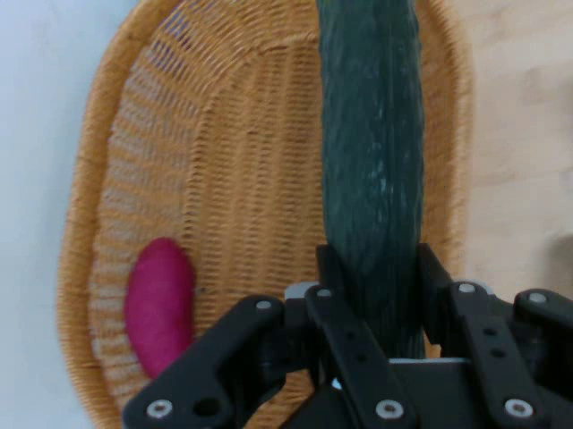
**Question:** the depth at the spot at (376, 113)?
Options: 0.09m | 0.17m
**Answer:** 0.17m

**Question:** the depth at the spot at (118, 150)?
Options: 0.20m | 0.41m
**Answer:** 0.41m

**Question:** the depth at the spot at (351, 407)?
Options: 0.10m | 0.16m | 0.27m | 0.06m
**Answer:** 0.10m

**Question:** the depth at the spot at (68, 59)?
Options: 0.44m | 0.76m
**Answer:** 0.44m

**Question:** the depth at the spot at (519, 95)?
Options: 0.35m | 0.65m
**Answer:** 0.35m

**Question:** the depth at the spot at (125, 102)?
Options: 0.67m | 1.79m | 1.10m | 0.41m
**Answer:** 0.41m

